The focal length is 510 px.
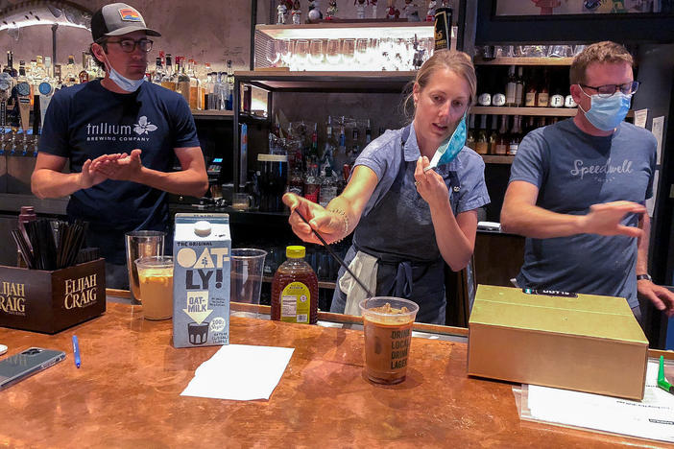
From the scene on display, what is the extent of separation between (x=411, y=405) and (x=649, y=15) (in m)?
2.38

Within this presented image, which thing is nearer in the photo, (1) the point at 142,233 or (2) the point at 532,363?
(2) the point at 532,363

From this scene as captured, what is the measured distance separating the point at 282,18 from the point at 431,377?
332cm

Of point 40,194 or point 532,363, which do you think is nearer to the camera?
point 532,363

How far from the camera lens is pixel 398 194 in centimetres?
175

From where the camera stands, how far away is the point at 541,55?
3.62 meters

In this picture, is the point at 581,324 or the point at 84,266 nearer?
the point at 581,324

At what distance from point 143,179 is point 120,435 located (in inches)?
56.3

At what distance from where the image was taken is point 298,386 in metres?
1.03

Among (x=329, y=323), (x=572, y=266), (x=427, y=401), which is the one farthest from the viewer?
(x=572, y=266)

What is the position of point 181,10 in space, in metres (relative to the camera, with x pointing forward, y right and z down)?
(4.46, -1.35, -1.86)

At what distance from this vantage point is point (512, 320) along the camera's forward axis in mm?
1064

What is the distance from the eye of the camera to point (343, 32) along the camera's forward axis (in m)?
3.73

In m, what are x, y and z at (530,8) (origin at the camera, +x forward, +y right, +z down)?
(2.58, 0.97, -1.09)

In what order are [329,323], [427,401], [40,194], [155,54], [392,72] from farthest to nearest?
[155,54]
[392,72]
[40,194]
[329,323]
[427,401]

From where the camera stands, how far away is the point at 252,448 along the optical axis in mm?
811

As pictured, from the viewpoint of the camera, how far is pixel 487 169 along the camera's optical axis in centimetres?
402

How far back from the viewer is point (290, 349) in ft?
3.95

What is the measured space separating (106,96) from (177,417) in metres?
1.76

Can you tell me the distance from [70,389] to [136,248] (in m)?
0.50

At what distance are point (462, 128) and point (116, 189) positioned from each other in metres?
1.50

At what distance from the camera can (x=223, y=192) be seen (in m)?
3.91

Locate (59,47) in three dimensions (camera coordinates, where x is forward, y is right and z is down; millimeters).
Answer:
(4773, -2583, -1646)
